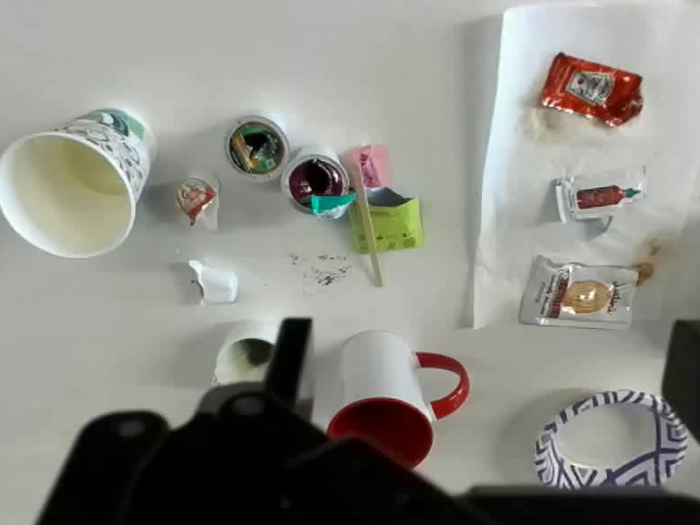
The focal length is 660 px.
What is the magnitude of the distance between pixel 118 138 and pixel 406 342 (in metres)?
0.313

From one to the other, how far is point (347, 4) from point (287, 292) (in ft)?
0.820

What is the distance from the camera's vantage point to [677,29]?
484mm

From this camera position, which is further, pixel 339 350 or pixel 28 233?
pixel 339 350

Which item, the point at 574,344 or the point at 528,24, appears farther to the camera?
the point at 574,344

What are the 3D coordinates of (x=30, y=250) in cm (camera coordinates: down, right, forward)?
(-1.0, -27.9, 58.2)

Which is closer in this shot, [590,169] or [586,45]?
[586,45]

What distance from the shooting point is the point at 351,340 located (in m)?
0.617

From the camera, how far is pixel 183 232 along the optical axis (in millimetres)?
571

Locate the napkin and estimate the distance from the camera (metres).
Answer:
(515, 167), 0.538 metres

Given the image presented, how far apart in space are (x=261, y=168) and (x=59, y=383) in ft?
1.042

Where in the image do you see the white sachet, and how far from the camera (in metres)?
(601,198), 0.538 metres

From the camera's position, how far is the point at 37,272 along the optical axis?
59.3 centimetres

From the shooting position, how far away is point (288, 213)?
1.841 feet

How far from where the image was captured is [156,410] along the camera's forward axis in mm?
669

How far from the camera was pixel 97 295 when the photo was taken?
60.4cm

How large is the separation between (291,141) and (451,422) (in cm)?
33.5

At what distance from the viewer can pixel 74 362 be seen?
64.1 cm

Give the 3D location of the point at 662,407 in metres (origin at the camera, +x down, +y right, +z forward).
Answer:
(0.139, 0.300, 0.619)
